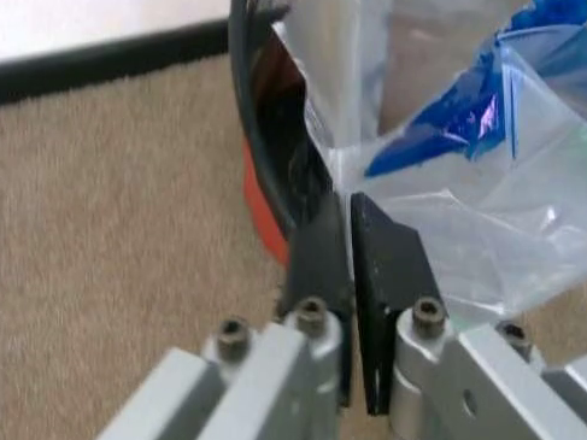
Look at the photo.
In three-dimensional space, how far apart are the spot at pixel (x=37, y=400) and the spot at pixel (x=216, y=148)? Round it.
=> 12 inches.
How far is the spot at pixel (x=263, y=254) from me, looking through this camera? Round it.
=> 20 inches.
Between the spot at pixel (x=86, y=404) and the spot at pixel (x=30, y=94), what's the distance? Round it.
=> 12 inches.
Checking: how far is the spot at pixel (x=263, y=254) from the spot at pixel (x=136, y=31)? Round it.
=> 11 inches.
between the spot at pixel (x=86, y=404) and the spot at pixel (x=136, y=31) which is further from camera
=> The spot at pixel (x=136, y=31).
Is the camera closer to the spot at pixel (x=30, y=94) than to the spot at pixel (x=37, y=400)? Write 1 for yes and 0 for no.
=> 0
